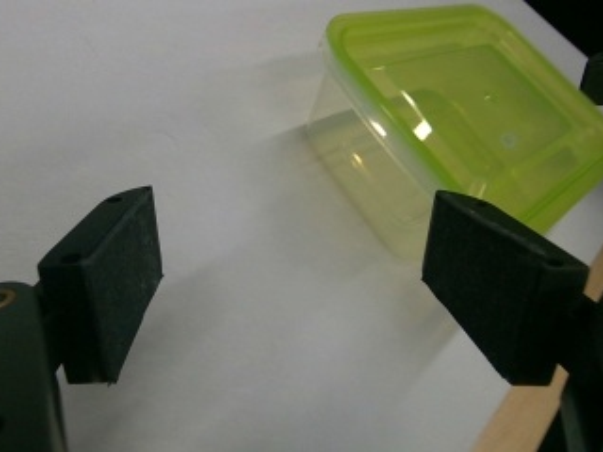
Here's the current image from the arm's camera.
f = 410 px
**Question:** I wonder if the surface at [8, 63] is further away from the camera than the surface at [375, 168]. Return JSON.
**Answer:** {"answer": false}

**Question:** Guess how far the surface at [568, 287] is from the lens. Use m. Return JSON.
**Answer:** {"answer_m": 0.076}

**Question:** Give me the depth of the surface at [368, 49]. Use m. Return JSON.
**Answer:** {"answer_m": 0.174}

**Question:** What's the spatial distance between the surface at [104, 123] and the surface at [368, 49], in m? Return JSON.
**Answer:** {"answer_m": 0.112}

